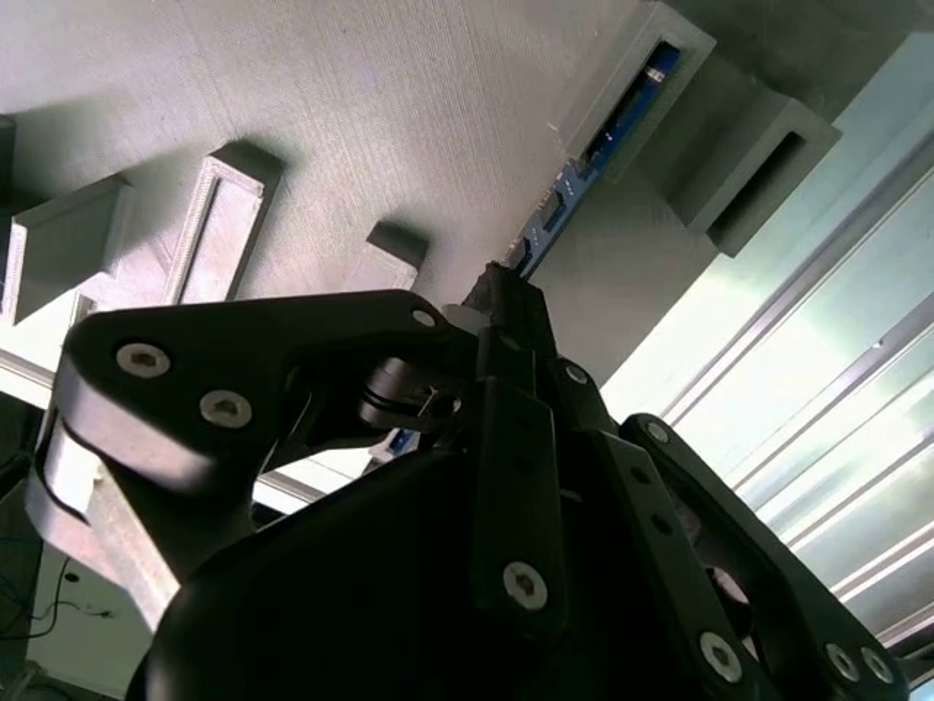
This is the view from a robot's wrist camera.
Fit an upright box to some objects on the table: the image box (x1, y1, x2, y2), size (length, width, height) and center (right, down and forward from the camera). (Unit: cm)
- gray slotted block: [668, 86, 841, 256], [3.4, 1.6, 2.5], [6.8, -4.6, 14.2] cm

